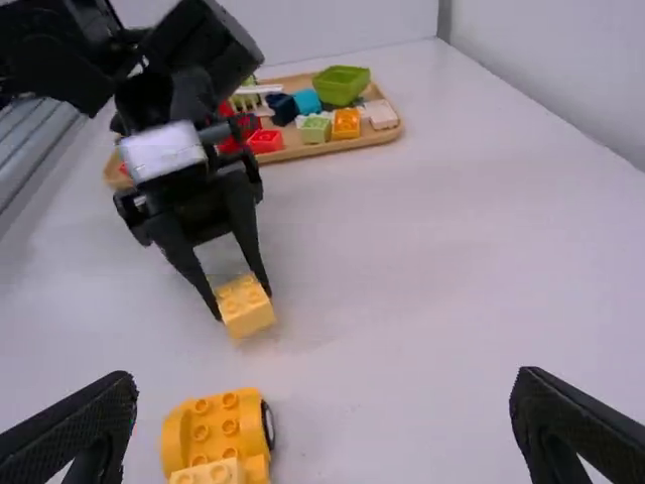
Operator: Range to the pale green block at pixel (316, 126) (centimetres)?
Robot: I'd say 48.8 centimeters.
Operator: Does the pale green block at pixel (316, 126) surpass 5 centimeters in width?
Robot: no
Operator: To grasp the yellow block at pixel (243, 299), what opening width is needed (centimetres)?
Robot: Around 3.2 centimeters across.
